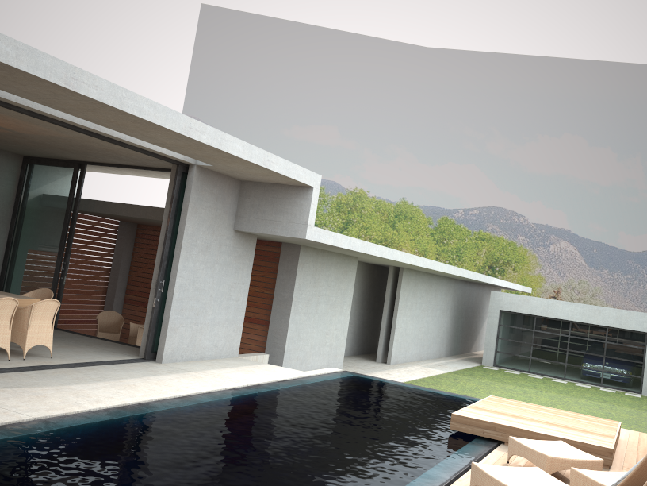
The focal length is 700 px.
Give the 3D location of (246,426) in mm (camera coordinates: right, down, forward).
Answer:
(-857, 2052, 8042)

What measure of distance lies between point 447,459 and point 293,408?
2.38 metres

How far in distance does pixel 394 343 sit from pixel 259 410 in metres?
13.0

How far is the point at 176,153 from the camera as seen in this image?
11.1m

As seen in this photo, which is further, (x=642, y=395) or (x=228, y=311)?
(x=642, y=395)

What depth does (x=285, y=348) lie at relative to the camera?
1525 centimetres

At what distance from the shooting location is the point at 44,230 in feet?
45.8

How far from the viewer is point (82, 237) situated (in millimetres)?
16723

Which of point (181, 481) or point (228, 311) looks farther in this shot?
point (228, 311)

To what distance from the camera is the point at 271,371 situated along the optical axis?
40.6 feet

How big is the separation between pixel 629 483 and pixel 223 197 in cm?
823

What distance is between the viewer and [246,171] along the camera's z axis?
1158cm

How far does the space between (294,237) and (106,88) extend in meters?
5.31

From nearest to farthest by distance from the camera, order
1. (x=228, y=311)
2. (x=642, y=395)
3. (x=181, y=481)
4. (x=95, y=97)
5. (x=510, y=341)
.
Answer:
(x=181, y=481) → (x=95, y=97) → (x=228, y=311) → (x=642, y=395) → (x=510, y=341)

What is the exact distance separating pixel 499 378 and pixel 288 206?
42.1 feet

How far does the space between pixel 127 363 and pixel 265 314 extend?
510cm

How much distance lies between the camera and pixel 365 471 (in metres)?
6.87

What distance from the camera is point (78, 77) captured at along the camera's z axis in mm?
7220

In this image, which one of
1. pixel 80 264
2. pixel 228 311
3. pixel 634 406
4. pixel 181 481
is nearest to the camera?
pixel 181 481

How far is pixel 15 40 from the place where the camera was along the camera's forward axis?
6.50 metres

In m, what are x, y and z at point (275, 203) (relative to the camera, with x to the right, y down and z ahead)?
(-0.86, -0.71, 12.55)

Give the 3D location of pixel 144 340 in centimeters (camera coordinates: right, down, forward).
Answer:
(-292, 158, 1168)

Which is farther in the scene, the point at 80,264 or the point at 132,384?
the point at 80,264
